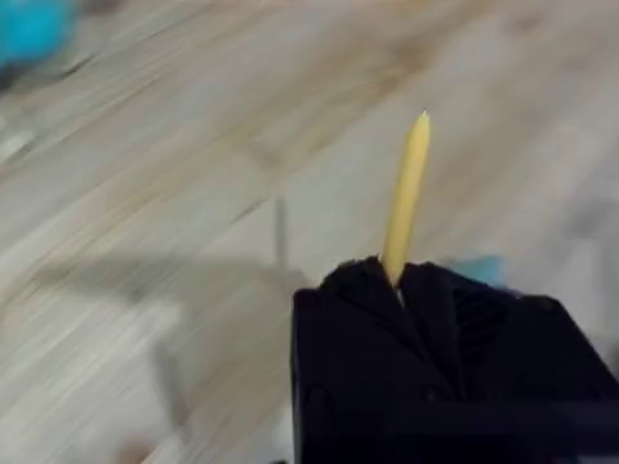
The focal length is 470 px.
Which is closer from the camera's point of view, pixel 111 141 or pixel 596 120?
pixel 111 141

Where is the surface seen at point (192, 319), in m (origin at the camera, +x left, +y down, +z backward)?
(0.093, 0.069, -0.368)

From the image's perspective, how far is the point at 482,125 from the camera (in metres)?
0.493

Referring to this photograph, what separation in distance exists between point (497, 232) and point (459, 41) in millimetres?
203

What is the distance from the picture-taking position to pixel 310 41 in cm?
44.6

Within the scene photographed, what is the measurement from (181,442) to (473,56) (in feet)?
1.521

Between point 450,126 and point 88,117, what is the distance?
33.8 centimetres

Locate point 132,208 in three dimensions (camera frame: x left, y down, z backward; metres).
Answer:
(0.142, -0.019, -0.369)

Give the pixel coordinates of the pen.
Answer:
(405, 187)

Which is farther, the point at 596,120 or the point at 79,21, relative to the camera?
the point at 596,120

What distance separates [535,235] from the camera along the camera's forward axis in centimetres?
48.9

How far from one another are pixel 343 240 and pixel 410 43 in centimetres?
21.9

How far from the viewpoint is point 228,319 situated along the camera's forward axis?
1.236ft

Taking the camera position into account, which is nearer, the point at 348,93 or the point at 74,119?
the point at 74,119

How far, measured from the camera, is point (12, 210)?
1.119 feet

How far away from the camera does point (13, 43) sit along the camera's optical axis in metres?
0.300

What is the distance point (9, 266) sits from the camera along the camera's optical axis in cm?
33.4

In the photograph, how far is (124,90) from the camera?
38.4 cm
